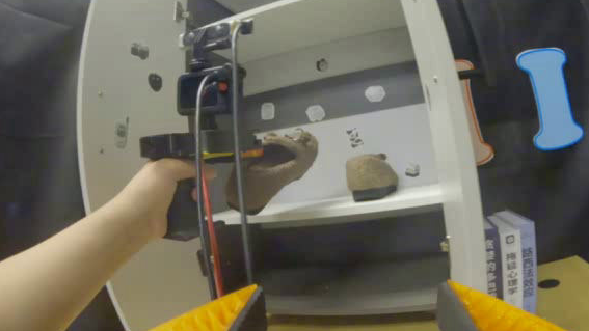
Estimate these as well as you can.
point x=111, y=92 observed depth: 0.47 m
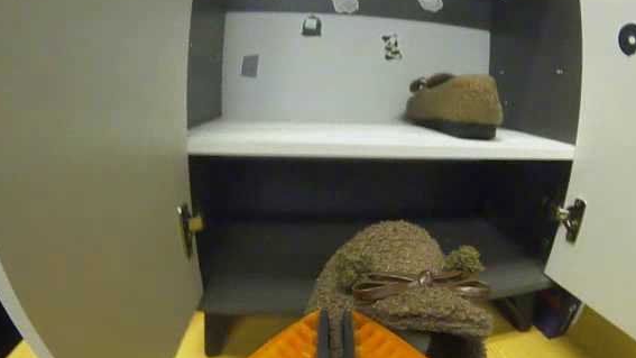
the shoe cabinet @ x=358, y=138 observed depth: 0.36 m
